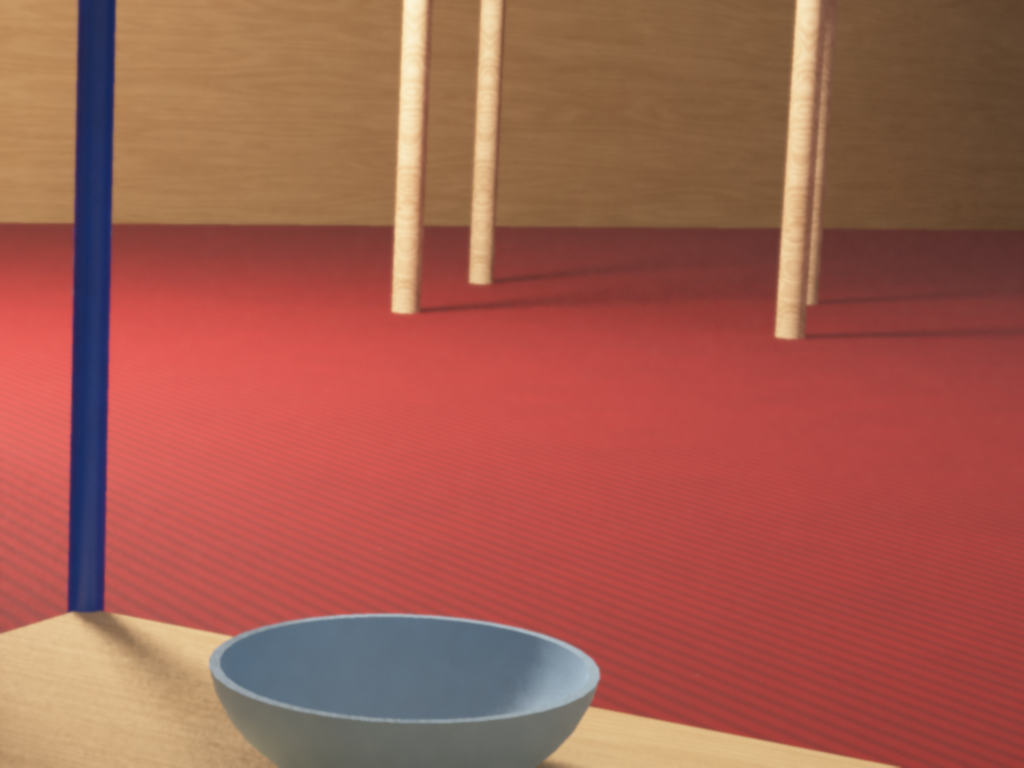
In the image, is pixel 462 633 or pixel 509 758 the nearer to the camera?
pixel 509 758

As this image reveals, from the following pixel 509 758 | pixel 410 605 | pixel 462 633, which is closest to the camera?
pixel 509 758

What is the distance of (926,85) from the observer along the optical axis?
13.353 feet

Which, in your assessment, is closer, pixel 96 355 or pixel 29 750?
pixel 29 750

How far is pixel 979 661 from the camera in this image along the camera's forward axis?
0.78 metres

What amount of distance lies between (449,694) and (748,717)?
13.3 cm

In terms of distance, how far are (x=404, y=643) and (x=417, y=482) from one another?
0.48 m

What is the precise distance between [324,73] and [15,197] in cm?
56.5

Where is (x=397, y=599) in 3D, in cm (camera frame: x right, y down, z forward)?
(-4.8, 9.0, 83.1)

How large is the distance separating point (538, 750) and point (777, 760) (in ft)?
0.32

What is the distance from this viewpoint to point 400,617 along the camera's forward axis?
615 millimetres

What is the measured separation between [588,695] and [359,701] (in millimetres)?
88

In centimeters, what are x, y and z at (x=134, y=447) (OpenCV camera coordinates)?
(-21.9, 3.7, 115.7)

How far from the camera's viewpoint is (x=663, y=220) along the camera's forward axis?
3730mm

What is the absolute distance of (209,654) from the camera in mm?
681

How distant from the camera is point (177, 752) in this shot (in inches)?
22.76

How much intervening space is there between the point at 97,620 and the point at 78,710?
4.23 inches

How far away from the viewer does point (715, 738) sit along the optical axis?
2.018 ft

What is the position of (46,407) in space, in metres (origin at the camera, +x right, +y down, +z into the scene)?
(-0.300, 0.015, 1.287)

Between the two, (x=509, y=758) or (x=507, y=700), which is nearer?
(x=509, y=758)

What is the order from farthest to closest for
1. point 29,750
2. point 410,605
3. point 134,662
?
point 410,605 → point 134,662 → point 29,750

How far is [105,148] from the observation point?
707 mm

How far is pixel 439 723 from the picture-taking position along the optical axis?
1.675ft
